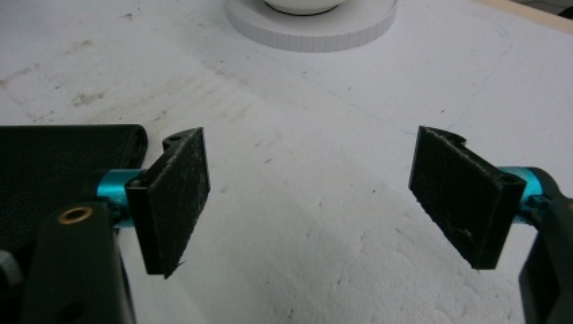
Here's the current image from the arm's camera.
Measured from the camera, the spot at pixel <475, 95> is 21.4 centimetres away.
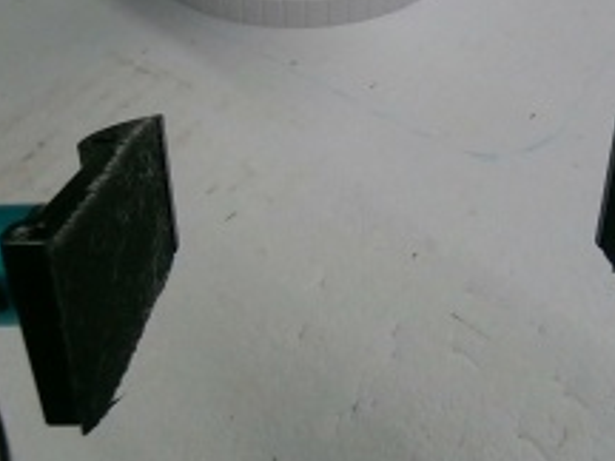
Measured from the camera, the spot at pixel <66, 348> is 7.6 centimetres away.
